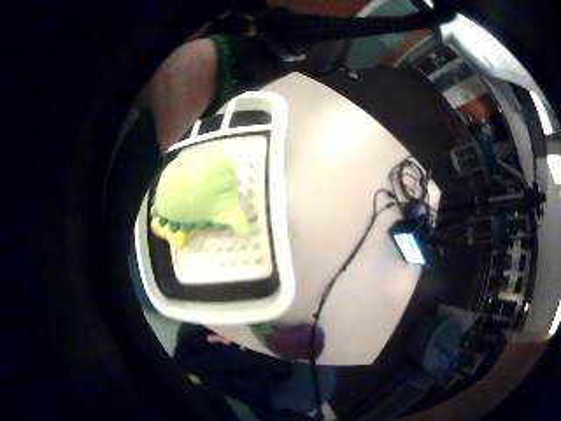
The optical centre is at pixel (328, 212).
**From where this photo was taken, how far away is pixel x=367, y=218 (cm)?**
32.8 centimetres

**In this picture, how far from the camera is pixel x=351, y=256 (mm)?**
289 millimetres

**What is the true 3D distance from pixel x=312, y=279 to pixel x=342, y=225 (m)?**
0.134 metres

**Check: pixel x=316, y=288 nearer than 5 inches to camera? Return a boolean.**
false

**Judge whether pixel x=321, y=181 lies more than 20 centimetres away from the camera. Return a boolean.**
true

